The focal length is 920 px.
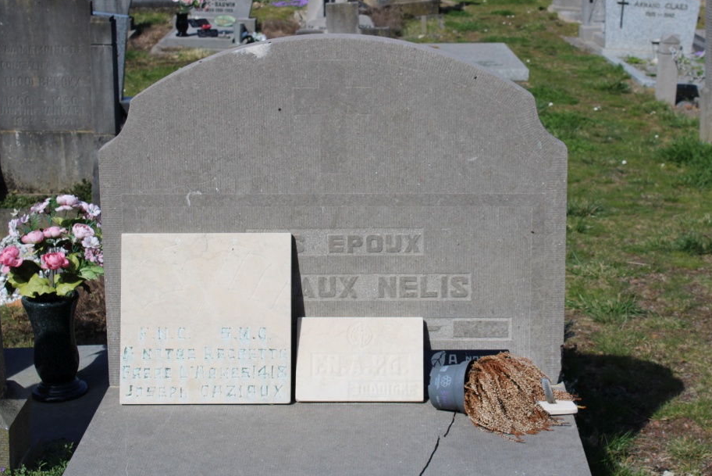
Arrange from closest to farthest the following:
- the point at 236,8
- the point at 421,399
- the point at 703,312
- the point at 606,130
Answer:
the point at 421,399, the point at 703,312, the point at 606,130, the point at 236,8

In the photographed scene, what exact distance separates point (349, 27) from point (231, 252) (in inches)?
303

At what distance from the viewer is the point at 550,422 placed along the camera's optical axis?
3456 millimetres

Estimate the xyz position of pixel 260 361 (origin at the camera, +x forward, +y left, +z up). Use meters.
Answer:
(3.65, 0.38, -0.49)

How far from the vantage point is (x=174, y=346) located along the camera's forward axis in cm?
367

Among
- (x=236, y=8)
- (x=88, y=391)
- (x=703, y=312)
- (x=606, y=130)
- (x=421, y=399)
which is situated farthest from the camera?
(x=236, y=8)

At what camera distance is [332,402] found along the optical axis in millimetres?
3636

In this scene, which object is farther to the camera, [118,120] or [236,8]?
[236,8]

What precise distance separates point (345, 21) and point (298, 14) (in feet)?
26.1

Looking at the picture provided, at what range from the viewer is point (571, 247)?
678cm

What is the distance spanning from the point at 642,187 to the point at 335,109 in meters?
5.33

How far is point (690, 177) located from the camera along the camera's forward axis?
8.33 m

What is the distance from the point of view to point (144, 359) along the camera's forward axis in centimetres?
366

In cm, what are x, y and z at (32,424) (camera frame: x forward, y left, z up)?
(399, 140, -80)

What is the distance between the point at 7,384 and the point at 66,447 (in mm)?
355

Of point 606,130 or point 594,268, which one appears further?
point 606,130

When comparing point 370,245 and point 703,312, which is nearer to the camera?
point 370,245

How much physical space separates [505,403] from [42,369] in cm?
215

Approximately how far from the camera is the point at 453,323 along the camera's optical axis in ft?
12.4

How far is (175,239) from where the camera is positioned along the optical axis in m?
3.68

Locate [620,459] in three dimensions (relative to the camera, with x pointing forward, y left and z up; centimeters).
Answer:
(406, -117, -98)

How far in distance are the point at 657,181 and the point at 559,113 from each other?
273 cm

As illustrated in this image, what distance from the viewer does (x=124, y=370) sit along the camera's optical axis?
12.0ft
